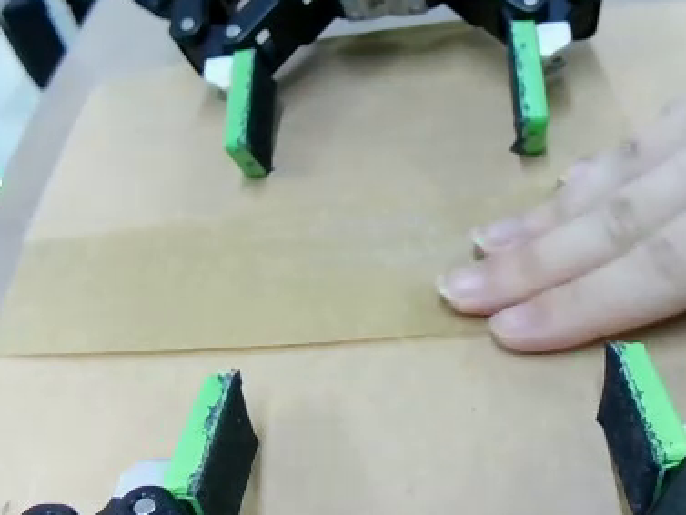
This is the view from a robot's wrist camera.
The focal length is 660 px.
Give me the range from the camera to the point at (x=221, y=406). 0.124 m.
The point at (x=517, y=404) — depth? 0.151 m.
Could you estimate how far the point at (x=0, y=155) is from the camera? 0.594 m.
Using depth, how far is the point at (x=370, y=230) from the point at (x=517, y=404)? 0.069 m.
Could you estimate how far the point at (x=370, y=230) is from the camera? 0.194 m.
